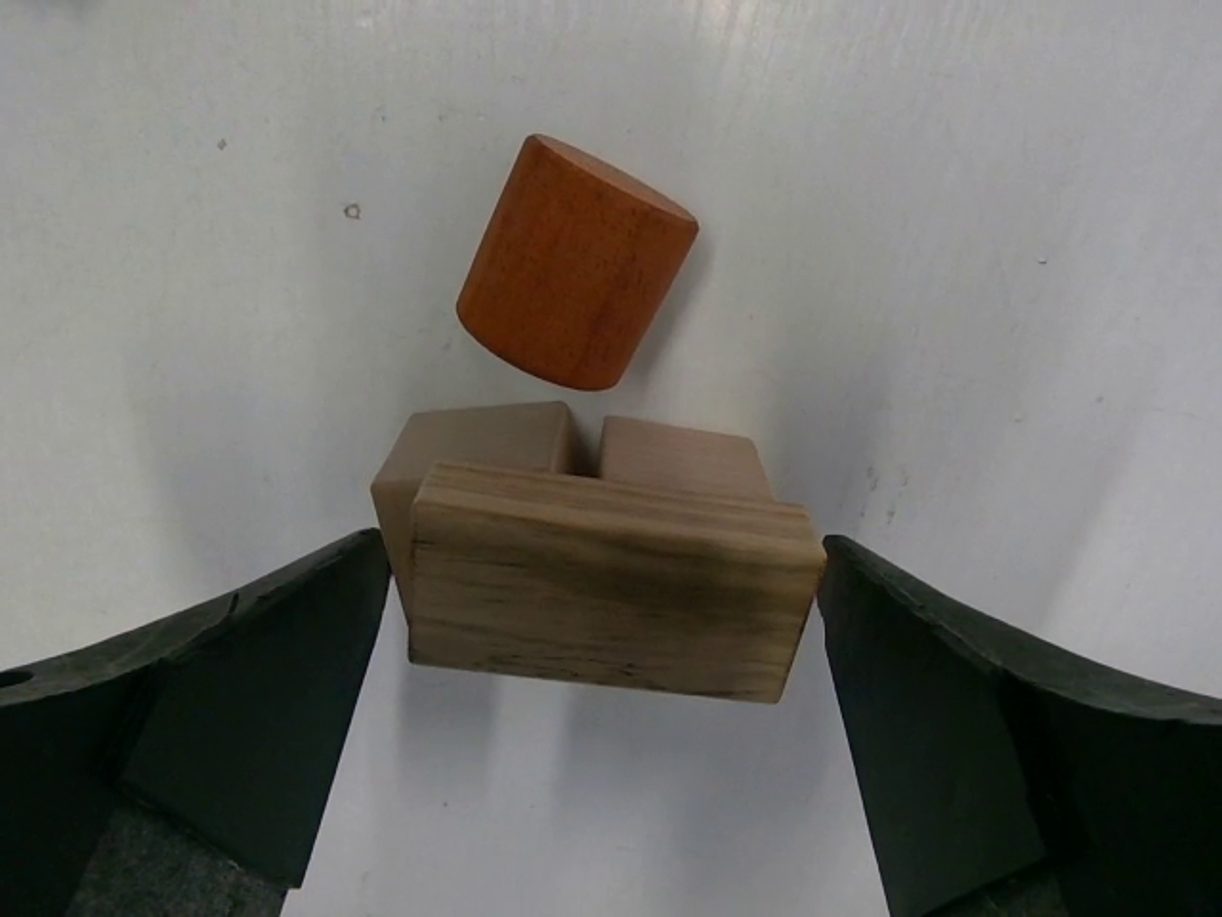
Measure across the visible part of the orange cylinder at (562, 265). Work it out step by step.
Real size ≈ 2.8 cm
Opposite edges: (487, 228), (656, 312)
Size in pixels = √((656 − 487)² + (312 − 228)²) = 189 px
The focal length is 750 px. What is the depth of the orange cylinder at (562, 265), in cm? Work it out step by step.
Distance = focal length × real size / size in pixels = 750 × 2.8 / 189 = 11.1 cm
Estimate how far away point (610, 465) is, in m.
0.12
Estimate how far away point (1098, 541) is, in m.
0.16
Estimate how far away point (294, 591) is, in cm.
11.1
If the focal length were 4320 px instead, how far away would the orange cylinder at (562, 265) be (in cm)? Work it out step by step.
Distance = focal length × real size / size in pixels = 4320 × 2.8 / 189 = 64.0 cm
